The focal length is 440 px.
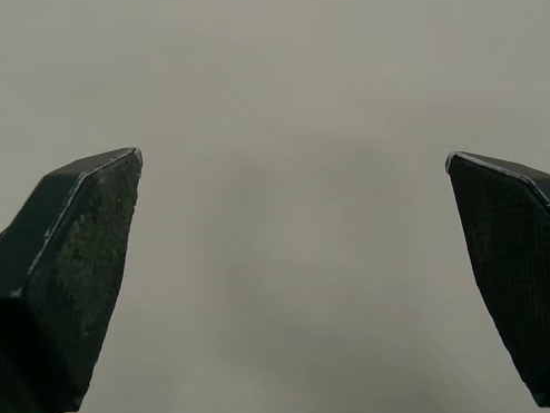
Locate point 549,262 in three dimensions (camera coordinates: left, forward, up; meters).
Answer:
(-0.041, 0.064, -0.008)

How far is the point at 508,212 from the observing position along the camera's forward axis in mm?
74

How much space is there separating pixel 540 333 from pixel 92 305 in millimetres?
71

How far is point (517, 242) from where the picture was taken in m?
0.072

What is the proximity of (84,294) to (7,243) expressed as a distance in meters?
0.014

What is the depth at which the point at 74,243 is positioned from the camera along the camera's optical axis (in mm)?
65

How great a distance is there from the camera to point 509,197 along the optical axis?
0.074m

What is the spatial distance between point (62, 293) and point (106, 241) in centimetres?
1.6

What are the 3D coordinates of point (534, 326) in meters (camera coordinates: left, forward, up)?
(-0.041, 0.068, -0.019)

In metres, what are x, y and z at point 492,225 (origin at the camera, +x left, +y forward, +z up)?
(-0.040, 0.080, -0.003)

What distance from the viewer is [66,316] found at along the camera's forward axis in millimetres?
63

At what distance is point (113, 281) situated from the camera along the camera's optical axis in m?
0.081

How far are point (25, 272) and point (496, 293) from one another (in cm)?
7.6

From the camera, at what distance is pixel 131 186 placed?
94 millimetres

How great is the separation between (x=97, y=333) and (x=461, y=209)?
7.5 centimetres

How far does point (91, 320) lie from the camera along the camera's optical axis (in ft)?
0.236

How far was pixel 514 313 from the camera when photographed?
7.3 centimetres
